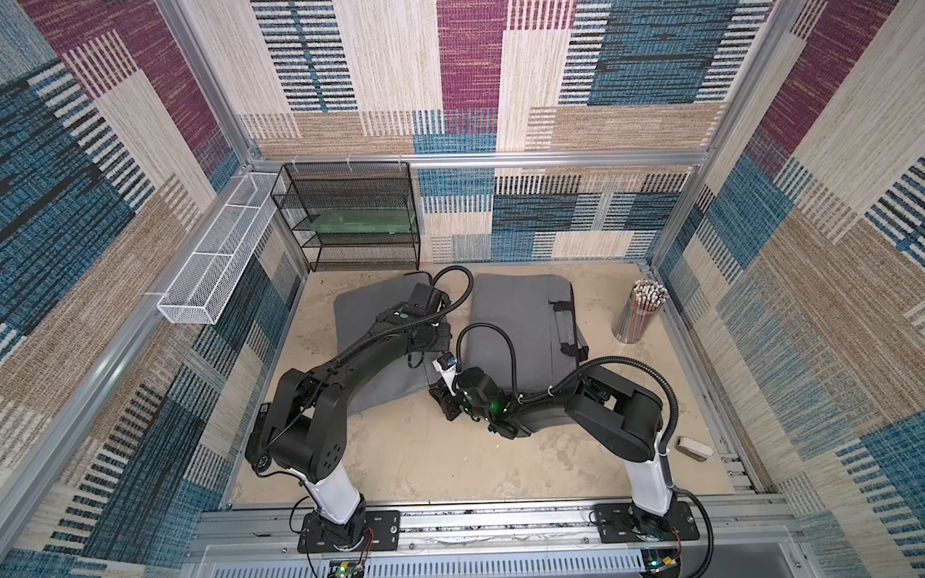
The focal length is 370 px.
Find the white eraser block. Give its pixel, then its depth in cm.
(697, 451), 81.5 cm
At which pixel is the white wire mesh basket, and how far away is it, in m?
(196, 293), 0.713 m
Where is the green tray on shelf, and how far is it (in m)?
(363, 222), 0.951 m
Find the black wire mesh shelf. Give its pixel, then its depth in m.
(346, 216), 0.996 m
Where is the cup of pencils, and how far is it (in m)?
(646, 297), 0.900 m
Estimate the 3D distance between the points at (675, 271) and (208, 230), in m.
1.275
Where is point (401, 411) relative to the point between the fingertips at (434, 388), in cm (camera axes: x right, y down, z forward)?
-8.2, 5.6, -0.8
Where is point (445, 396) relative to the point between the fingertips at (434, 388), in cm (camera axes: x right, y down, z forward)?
3.3, -0.6, -10.0
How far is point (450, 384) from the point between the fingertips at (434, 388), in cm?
12.2
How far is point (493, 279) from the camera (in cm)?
117.8
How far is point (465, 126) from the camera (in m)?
0.906
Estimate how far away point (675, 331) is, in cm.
108.5
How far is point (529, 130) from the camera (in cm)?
91.9
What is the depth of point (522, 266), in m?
1.257
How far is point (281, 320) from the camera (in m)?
1.128
